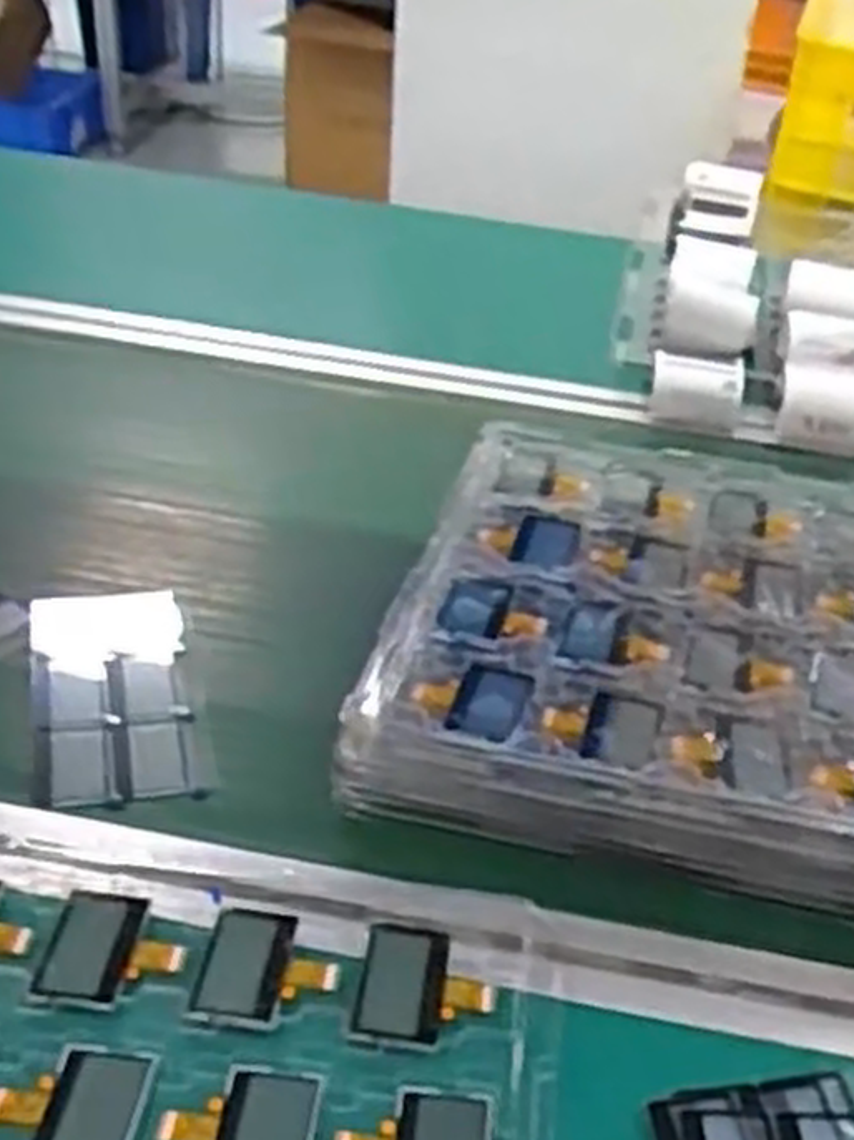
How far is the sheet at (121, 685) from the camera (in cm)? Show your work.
Opposite edges: (118, 593), (118, 805)
Physical size ≈ 9.6 cm
Apparent size = 805 - 593 = 212 px
Focal length ≈ 1320 px
Distance from the camera = focal length * physical size / apparent size = 1320 * 9.6 / 212 = 59.8 cm
